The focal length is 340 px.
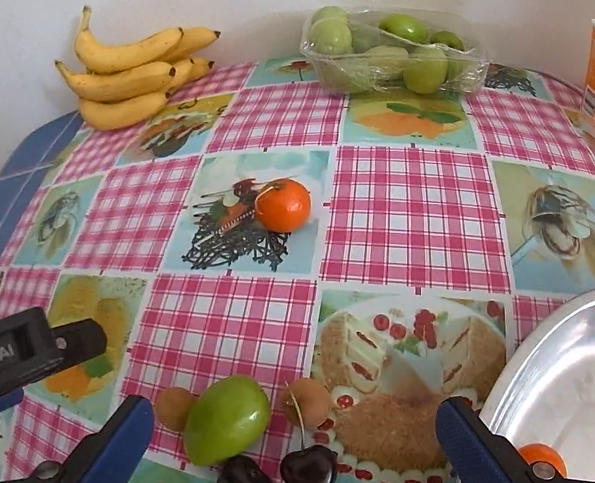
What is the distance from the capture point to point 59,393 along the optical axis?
0.642 feet

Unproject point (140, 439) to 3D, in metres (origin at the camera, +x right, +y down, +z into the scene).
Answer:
(-0.051, 0.061, 0.087)

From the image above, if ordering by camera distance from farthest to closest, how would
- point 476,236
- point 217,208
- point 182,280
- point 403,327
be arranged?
point 217,208 > point 182,280 > point 476,236 > point 403,327

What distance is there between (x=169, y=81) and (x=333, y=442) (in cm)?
39.3

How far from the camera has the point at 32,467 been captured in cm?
16.0

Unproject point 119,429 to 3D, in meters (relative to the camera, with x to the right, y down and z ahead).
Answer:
(-0.052, 0.052, 0.077)

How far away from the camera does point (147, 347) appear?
0.205 metres

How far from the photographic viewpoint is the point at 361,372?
0.561ft

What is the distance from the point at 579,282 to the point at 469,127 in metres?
0.159

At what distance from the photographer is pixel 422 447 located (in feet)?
0.461

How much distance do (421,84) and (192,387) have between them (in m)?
0.318

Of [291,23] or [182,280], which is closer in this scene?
[182,280]

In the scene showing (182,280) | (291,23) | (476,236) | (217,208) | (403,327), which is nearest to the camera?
(403,327)

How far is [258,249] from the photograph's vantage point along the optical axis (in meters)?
0.231

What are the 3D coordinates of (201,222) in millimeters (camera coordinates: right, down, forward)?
(-74, -16, 258)

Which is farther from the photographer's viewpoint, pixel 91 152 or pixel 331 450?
pixel 91 152

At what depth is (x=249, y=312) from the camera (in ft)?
0.670

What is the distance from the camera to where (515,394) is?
5.00 inches

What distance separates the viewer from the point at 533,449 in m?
0.105

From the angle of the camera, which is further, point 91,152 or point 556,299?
point 91,152

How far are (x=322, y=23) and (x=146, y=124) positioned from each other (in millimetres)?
239

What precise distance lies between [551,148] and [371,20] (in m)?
0.216

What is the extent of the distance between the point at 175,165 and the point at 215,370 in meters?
0.203
